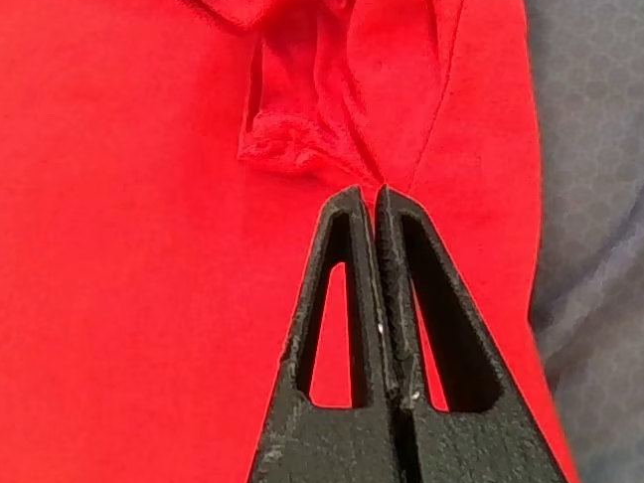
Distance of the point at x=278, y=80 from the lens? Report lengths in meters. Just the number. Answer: 0.258
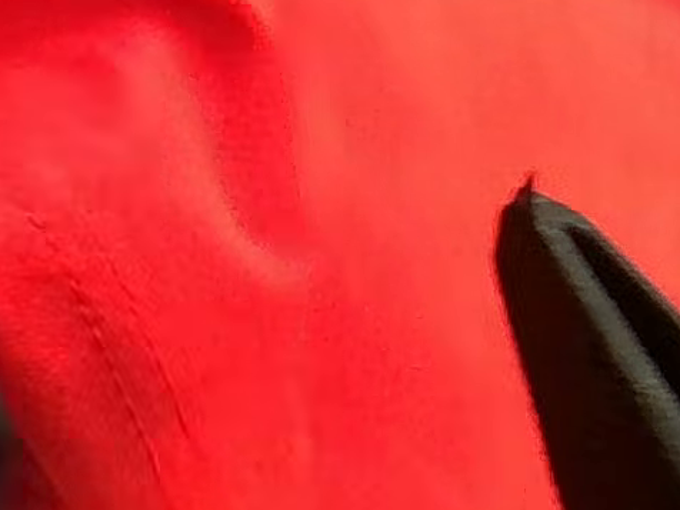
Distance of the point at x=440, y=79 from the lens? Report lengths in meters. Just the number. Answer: 0.213
